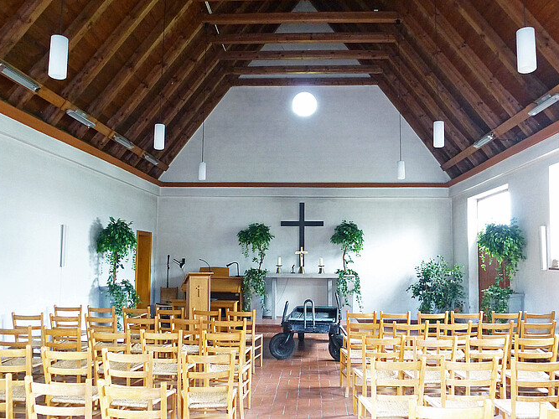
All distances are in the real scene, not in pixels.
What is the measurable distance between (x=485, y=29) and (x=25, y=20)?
6544mm

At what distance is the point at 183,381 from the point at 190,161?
1045cm

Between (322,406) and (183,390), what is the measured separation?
2304 millimetres

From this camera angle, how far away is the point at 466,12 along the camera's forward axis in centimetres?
808

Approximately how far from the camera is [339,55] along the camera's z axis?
38.2 ft

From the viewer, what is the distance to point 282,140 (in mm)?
13955

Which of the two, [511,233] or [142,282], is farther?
[142,282]

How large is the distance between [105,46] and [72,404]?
5569 mm

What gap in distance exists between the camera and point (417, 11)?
368 inches

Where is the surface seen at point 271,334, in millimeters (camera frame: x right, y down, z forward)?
(-166, 2796, 11538)

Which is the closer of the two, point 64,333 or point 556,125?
point 64,333

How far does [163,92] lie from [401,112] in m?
6.14

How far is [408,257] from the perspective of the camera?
539 inches

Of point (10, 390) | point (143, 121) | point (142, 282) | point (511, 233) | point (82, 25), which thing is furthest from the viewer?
point (142, 282)

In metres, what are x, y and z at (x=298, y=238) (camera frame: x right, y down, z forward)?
(0.52, 0.78, 13.85)

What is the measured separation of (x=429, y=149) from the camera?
1356 cm

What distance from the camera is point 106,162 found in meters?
10.7

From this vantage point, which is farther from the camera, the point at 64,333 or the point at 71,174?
the point at 71,174

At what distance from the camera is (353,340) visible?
682cm

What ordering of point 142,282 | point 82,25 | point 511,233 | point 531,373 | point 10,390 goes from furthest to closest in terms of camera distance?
point 142,282
point 511,233
point 82,25
point 531,373
point 10,390

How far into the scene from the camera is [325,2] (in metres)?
12.5

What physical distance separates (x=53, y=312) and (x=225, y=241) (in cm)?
582

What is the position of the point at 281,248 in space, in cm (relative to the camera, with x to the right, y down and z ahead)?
(5, 105, 1388)
